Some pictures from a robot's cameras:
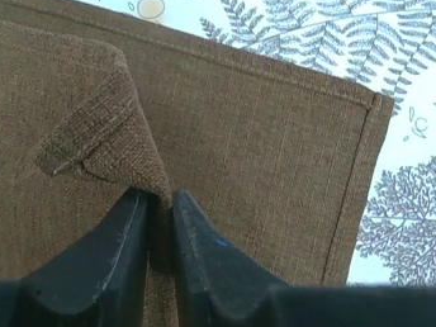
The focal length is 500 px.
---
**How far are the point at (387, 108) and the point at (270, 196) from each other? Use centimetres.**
6.8

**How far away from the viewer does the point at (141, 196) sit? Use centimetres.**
13.6

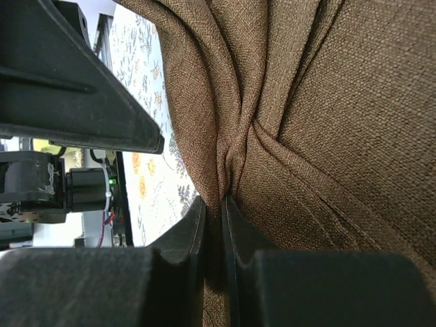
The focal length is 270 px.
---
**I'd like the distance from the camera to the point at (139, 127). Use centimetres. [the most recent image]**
12.2

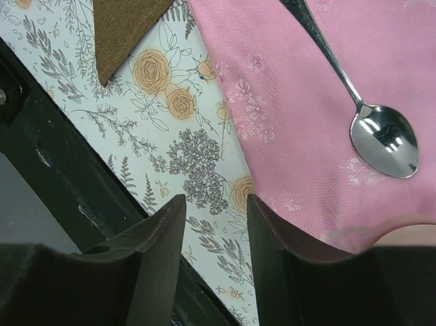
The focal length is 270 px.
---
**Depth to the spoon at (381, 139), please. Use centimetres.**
17.6

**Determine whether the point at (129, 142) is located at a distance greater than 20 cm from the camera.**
yes

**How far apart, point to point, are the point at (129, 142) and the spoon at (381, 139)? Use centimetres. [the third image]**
22.3

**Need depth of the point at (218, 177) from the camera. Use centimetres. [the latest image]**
24.8

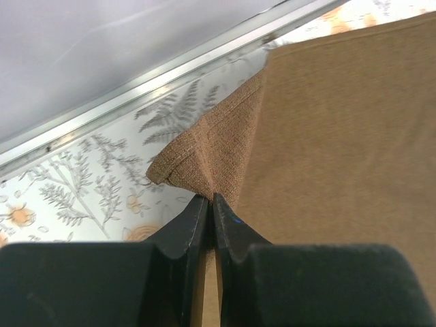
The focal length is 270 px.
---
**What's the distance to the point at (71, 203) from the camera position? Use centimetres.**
25.2

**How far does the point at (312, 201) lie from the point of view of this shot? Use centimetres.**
30.3

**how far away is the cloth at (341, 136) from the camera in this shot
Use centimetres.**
30.3

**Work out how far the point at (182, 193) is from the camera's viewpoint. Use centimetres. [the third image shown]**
26.6

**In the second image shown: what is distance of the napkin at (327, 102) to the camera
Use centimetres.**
10.2

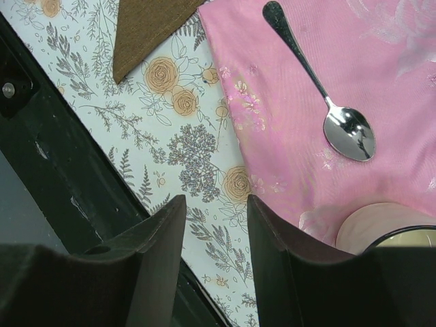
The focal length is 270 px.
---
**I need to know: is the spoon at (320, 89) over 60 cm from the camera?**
no

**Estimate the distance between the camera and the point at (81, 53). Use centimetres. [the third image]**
27.0

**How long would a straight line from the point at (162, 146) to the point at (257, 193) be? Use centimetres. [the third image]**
10.8

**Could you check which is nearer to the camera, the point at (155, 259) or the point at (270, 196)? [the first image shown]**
point at (155, 259)

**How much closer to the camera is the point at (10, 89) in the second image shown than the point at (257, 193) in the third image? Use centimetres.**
10.5

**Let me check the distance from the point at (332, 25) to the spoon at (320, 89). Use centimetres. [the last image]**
5.7

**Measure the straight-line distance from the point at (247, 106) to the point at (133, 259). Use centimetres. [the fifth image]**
20.9

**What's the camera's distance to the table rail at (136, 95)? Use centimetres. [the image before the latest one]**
26.3

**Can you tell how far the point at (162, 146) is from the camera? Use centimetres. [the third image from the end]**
26.2

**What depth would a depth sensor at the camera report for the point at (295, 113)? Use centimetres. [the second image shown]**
11.6

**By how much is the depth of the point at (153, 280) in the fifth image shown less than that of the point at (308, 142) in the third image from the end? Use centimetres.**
12.2

